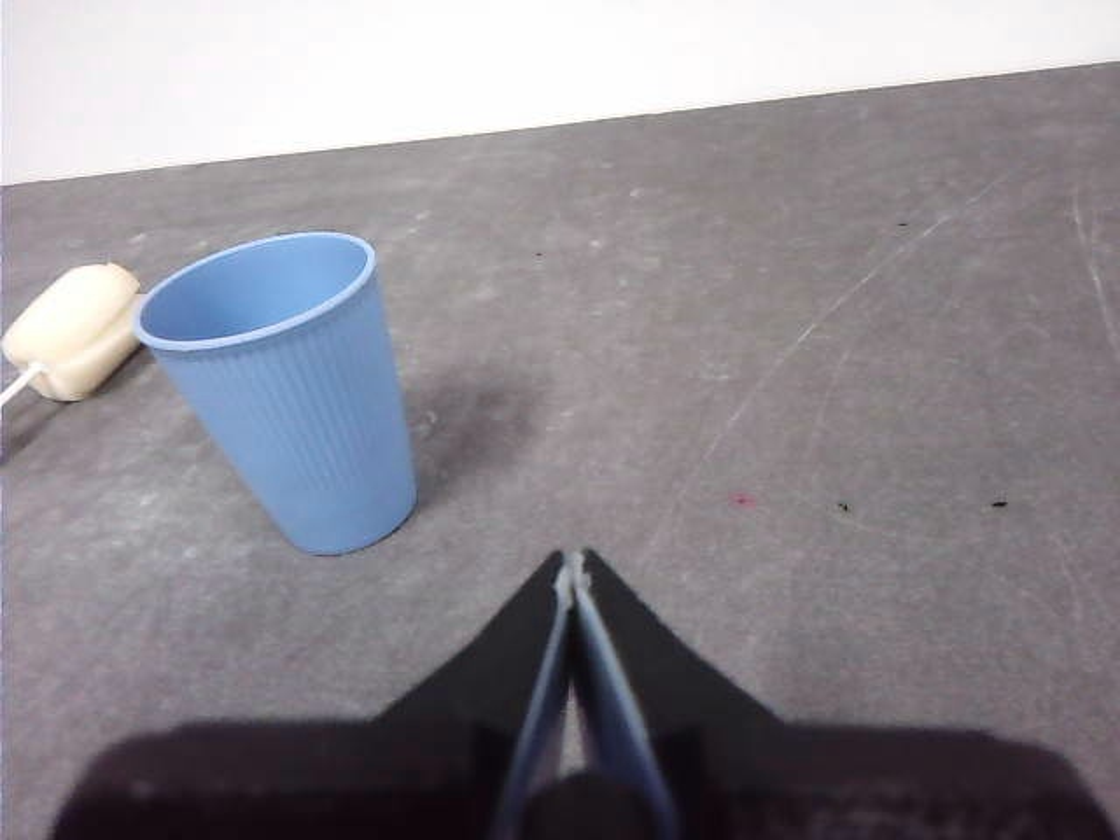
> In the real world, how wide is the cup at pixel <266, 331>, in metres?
0.067 metres
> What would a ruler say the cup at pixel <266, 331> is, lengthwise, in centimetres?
12.0 centimetres
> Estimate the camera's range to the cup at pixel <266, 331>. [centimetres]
24.1 centimetres
